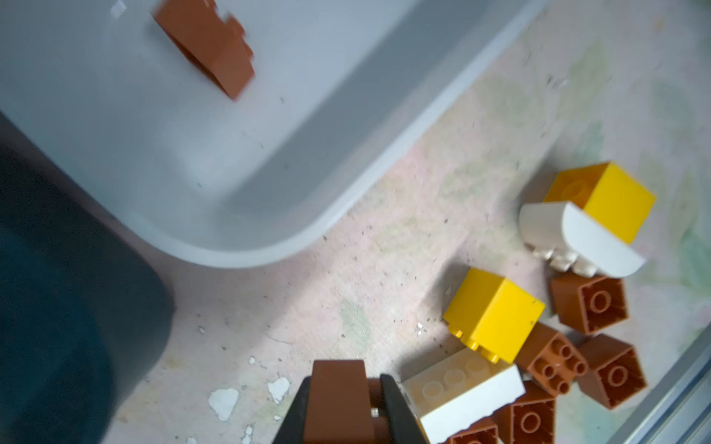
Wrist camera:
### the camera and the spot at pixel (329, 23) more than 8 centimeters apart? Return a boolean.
true

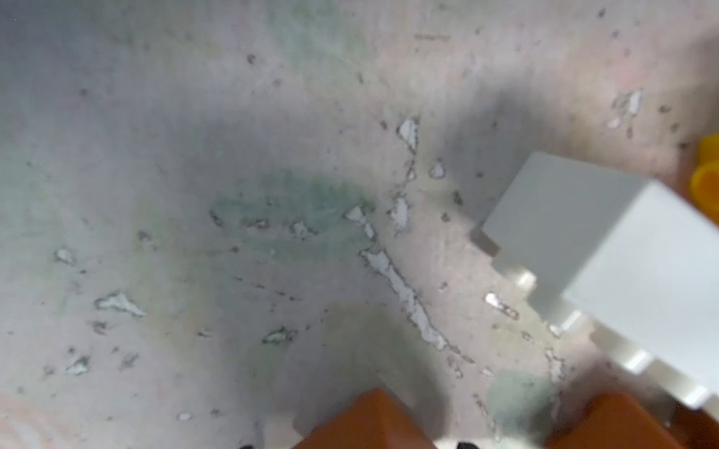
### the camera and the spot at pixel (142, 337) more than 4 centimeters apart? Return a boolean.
true

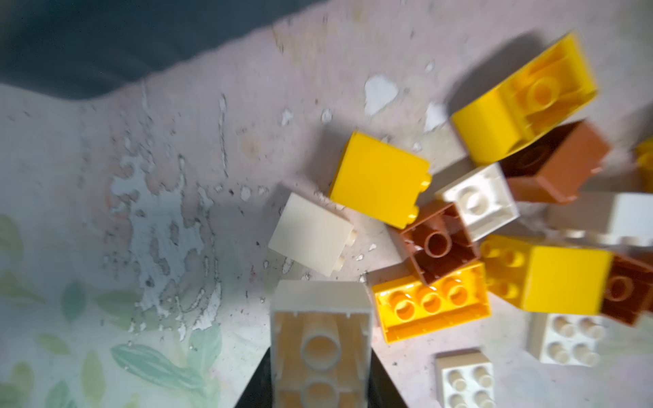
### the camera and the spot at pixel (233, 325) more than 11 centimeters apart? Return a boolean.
true

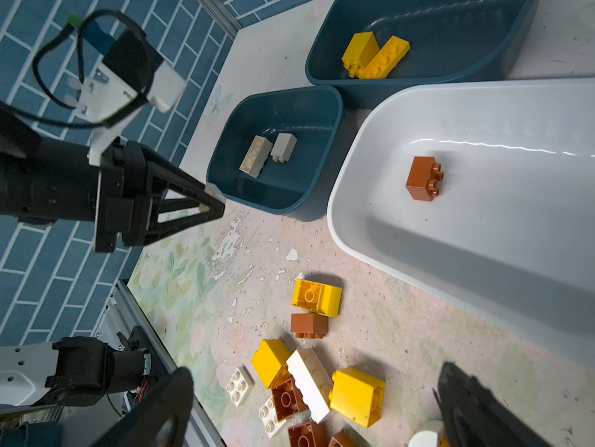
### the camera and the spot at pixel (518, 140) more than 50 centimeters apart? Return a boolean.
false

